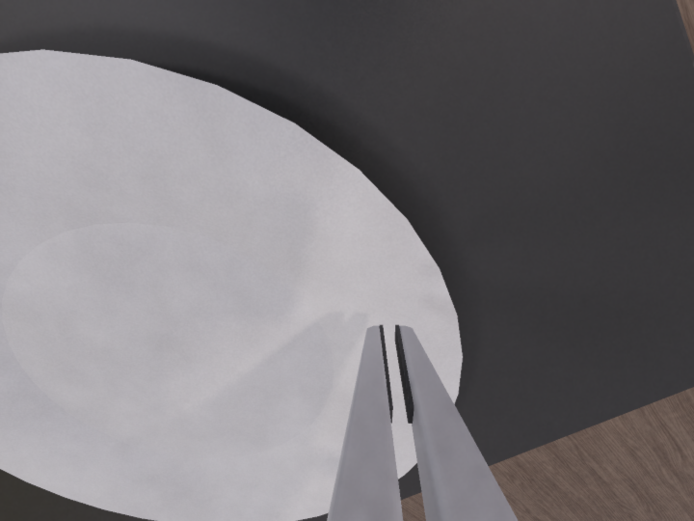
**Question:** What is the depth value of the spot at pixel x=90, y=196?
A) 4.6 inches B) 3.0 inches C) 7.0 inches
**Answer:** A

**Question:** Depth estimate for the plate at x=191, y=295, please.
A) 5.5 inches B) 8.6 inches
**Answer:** A

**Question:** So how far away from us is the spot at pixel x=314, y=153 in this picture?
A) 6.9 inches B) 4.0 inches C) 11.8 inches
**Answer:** B

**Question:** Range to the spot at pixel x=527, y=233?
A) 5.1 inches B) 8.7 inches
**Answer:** A

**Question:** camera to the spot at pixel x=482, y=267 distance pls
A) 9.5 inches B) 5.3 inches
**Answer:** B

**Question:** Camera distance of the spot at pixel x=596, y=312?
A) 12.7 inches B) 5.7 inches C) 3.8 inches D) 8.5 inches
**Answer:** B

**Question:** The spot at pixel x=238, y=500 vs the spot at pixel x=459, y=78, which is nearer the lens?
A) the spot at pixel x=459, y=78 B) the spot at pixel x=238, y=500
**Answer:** A

